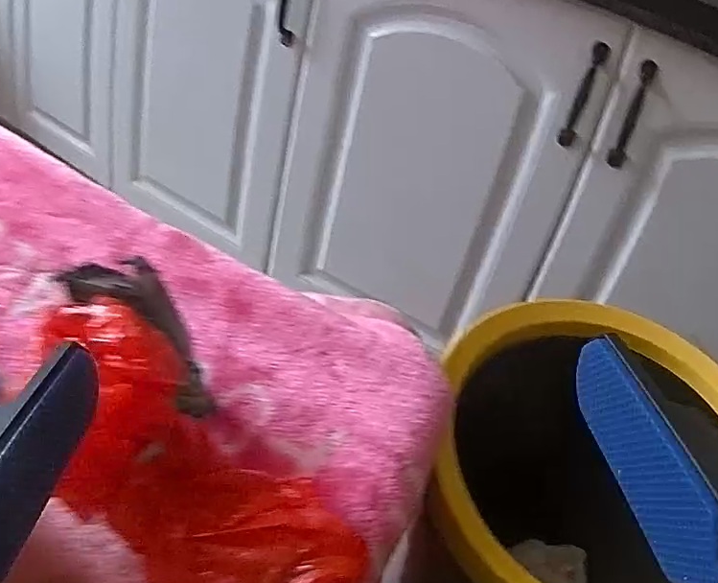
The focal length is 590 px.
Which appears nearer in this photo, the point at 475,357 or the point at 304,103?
the point at 475,357

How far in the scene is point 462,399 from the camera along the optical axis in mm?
400

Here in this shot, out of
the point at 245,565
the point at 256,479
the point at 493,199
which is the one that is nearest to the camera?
the point at 245,565

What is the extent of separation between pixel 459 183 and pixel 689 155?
29.4 centimetres

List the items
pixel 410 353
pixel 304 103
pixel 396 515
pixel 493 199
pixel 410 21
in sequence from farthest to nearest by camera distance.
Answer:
pixel 304 103 > pixel 493 199 > pixel 410 21 > pixel 410 353 > pixel 396 515

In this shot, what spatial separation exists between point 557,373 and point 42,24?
1154mm

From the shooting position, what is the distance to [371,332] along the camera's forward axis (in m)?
0.316

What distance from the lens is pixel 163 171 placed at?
1.016 m

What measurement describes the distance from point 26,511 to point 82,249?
0.258 meters

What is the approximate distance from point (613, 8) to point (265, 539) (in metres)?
0.597

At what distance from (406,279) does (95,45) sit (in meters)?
0.711

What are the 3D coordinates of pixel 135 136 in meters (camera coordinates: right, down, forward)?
(-0.415, -0.278, 1.011)

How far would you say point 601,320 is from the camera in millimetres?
438

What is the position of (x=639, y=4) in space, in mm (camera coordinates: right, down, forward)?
(296, -282, 507)

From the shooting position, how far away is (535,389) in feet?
1.530

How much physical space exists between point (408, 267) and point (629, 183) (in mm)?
338

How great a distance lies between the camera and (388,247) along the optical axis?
0.847m

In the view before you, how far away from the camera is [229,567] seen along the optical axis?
0.163 meters

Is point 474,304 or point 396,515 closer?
point 396,515

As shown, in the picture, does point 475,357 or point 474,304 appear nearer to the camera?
point 475,357

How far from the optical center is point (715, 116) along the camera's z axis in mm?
538

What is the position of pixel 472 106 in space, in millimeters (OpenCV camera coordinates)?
(139, -219, 679)

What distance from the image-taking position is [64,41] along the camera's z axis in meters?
0.993
